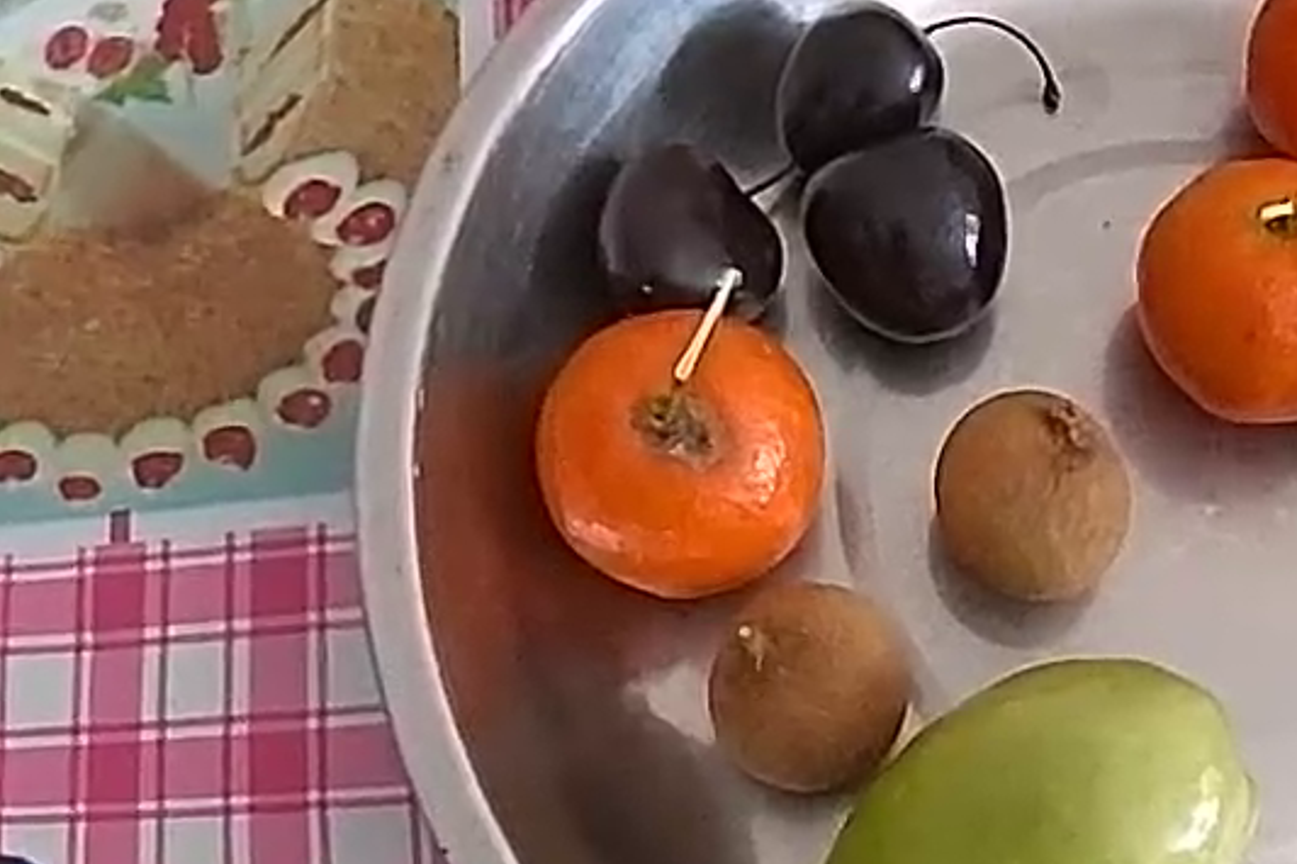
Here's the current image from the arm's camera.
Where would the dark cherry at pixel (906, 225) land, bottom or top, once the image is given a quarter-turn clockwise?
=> Bottom
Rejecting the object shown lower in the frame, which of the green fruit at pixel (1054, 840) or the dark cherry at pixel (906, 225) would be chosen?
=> The dark cherry
